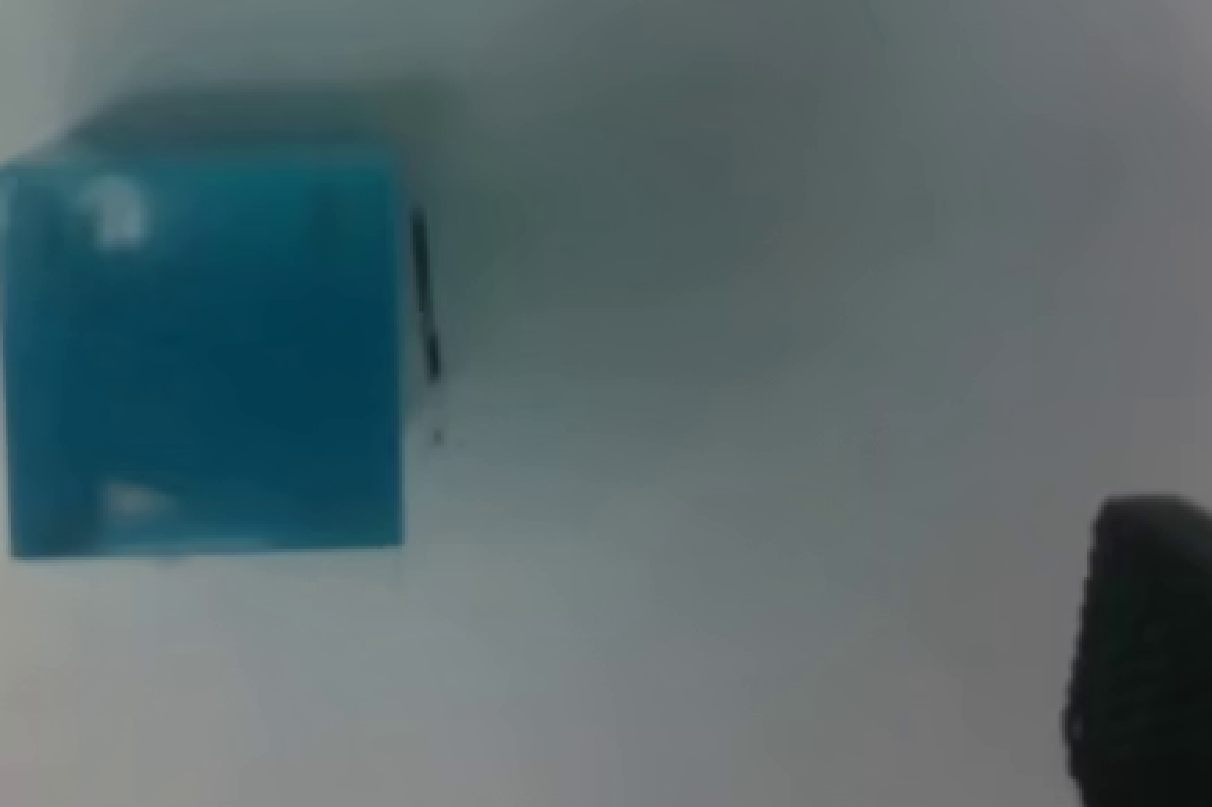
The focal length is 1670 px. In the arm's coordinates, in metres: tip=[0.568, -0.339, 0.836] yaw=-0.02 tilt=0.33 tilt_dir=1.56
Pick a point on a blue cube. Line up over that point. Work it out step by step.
Blue cube: pixel (203, 359)
Going straight down, the gripper lands at: (419, 475)
Offset right in the image ≈ -0.020 m
Offset up in the image ≈ 0.012 m
Image right, in the arm's axes = (cos(yaw), sin(yaw)) = (cos(-0.02), sin(-0.02)) = (1.000, -0.020)
Image up, in the arm's axes = (-sin(yaw), cos(yaw)) = (0.020, 1.000)
Move = offset right · image right + offset up · image up = -0.020 · (1.000, -0.020) + 0.012 · (0.020, 1.000) = (-0.020, 0.012) m
Goal = tip + move = (0.568, -0.339) + (-0.020, 0.012) = (0.548, -0.327) m
Distance to move = √((-0.020)² + 0.012²) = 0.023 m
Lined up to begin with (within 0.02 m)? 0.023 ≥ 0.02, so no
